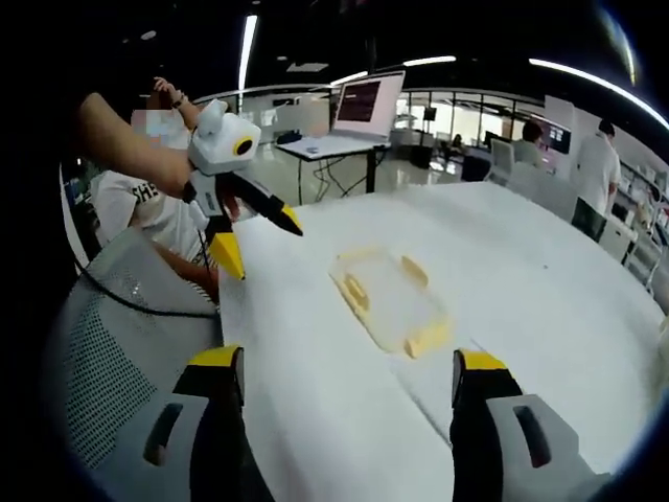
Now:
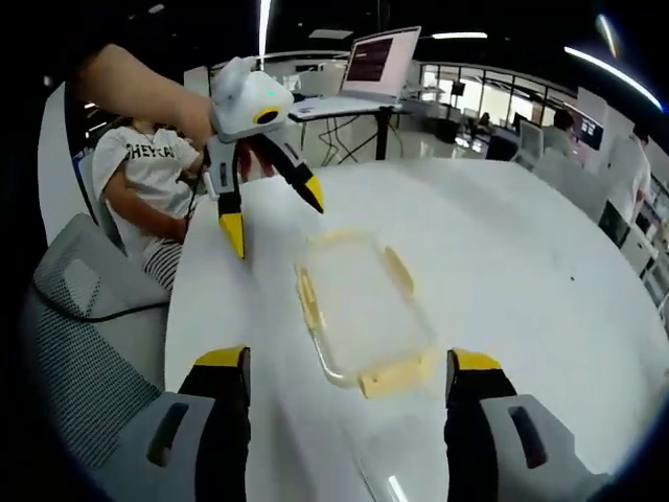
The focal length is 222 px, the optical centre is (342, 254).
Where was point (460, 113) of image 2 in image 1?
[433, 137]
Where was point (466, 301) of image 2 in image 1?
[464, 289]
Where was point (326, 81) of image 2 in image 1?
[303, 115]
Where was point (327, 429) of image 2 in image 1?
[391, 385]
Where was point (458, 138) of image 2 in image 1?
[432, 162]
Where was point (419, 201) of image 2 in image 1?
[414, 223]
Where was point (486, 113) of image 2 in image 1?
[458, 134]
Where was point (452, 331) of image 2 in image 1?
[458, 308]
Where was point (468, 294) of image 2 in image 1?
[464, 284]
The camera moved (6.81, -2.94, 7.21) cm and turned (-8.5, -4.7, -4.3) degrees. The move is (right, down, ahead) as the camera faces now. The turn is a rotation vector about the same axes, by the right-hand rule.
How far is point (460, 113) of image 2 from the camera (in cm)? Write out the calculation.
In image 1: (433, 137)
Lens distortion: too large to triangulate
Estimated depth ≈ 369.4 cm
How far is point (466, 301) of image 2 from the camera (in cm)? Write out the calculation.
In image 1: (464, 289)
Lens distortion: too large to triangulate
Estimated depth ≈ 21.9 cm
